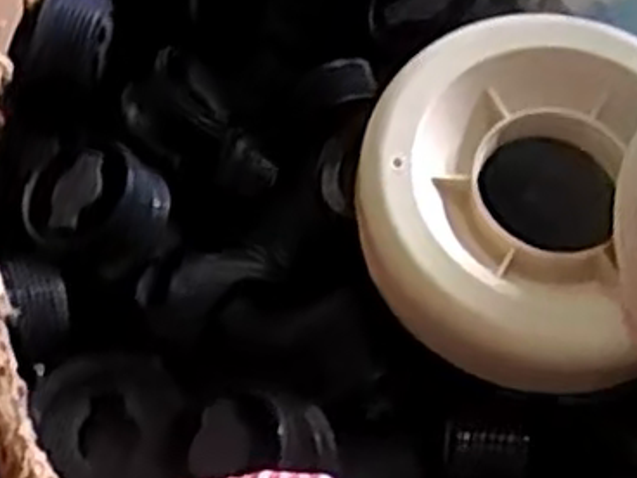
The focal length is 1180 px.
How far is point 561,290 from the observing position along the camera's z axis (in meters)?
0.472

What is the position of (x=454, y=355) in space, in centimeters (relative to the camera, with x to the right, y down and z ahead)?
(5.5, 4.7, 48.1)

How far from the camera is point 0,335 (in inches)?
17.80

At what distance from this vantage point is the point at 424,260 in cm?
46.2

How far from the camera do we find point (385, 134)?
47.3 centimetres

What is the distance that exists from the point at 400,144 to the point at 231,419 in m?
0.130

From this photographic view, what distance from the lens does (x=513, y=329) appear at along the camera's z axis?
0.458 metres

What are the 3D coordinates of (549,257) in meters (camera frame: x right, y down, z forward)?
(0.091, 0.007, 0.467)

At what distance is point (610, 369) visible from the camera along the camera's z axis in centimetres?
46.2

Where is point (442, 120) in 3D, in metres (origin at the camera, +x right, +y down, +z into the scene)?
(0.052, -0.050, 0.492)

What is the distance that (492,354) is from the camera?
0.470 metres

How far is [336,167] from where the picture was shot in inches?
23.04

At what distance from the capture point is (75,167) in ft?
1.946
